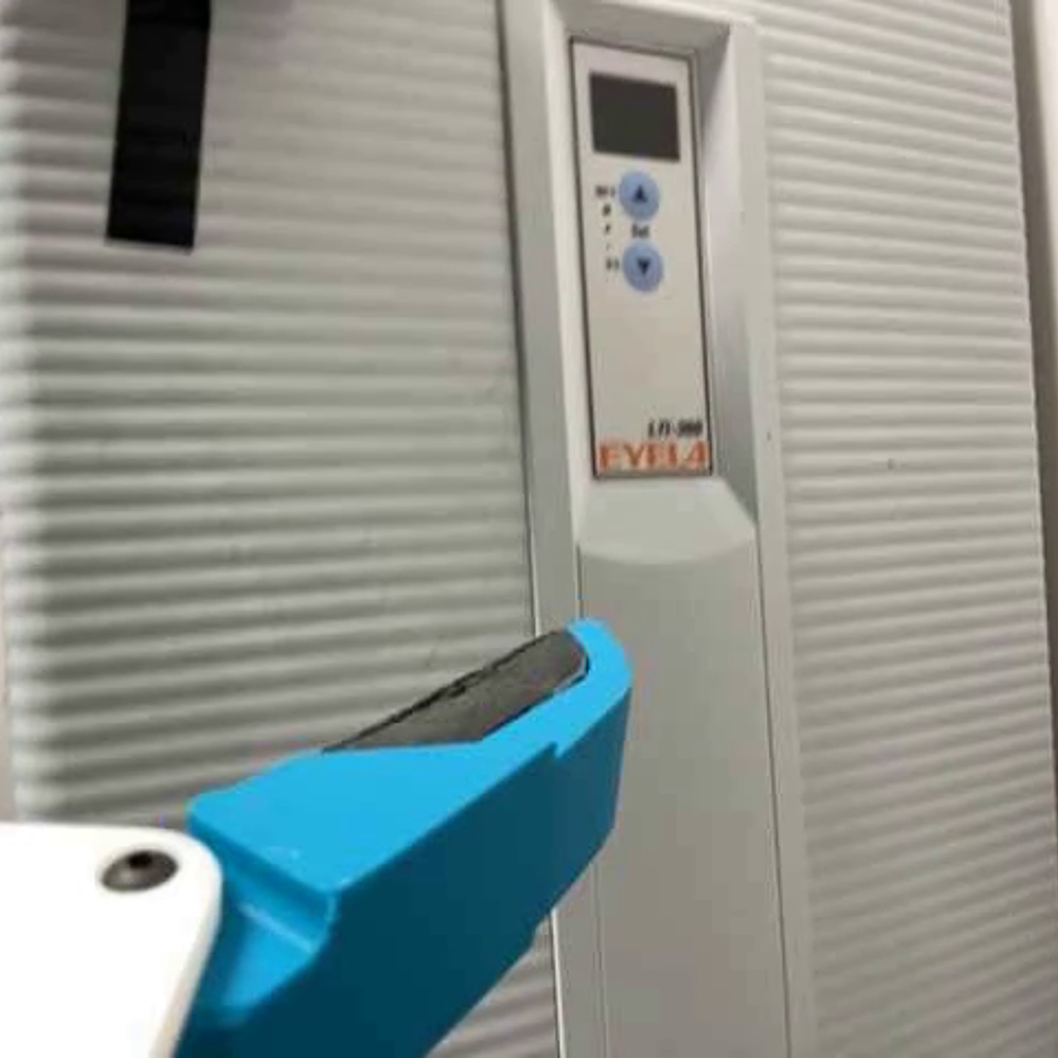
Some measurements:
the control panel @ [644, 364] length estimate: 8.8 centimetres
